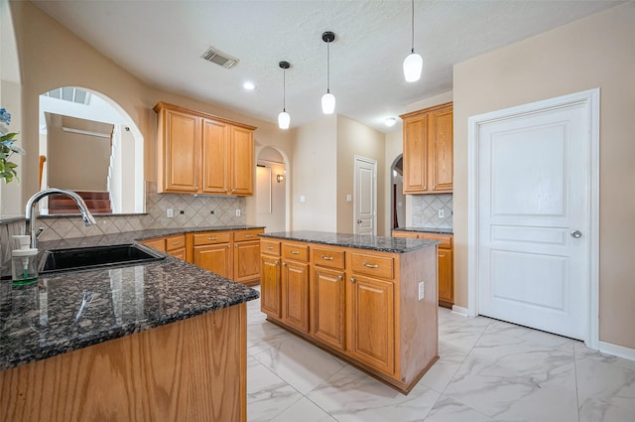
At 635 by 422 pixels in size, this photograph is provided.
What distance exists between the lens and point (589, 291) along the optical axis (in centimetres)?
223

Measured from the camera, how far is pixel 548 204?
2488mm

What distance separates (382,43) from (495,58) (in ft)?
3.86

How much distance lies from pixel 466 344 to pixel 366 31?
114 inches

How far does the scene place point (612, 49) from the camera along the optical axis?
2145 mm

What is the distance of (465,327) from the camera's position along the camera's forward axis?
8.62ft

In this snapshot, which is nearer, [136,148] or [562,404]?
[562,404]

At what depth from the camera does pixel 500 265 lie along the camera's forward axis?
2.76 meters

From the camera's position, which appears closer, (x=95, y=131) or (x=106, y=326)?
(x=106, y=326)

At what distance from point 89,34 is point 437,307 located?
3868 millimetres

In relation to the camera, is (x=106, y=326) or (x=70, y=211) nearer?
(x=106, y=326)

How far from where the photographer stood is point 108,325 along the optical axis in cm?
63

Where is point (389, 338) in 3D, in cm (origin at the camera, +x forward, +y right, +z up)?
(174, 47, -82)

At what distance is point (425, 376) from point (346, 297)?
0.75 metres

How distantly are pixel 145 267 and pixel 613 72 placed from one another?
3544 mm

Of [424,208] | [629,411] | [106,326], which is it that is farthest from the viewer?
[424,208]

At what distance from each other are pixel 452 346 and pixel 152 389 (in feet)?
7.64

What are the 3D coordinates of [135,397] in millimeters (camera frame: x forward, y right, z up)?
(684, -463, -474)

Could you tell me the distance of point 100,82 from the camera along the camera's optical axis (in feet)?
9.14

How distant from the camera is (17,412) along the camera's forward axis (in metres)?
0.53

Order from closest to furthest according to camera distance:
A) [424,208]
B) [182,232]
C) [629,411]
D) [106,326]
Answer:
[106,326] < [629,411] < [182,232] < [424,208]

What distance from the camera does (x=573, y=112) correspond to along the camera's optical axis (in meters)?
2.34

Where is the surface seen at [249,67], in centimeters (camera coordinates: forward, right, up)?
(306, -77, 164)
